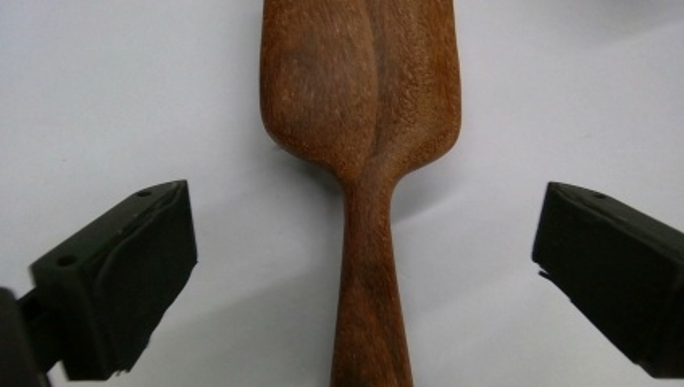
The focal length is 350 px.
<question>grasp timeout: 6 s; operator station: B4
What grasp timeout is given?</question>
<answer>6 s</answer>
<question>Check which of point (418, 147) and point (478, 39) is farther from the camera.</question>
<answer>Seen from the camera, of point (418, 147) and point (478, 39) the further one is point (478, 39).</answer>
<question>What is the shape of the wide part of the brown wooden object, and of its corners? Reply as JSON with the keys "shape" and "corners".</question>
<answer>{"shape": "flat and roughly rectangular", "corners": "rounded"}</answer>
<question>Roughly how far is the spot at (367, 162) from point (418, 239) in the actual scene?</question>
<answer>A string stretched from the spot at (367, 162) to point (418, 239) would measure 0.050 m.</answer>
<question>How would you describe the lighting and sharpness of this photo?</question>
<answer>The lighting is soft and somewhat dim, and the image is a little grainy but clear enough to see the wood grain.</answer>
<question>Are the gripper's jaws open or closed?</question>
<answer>Open</answer>
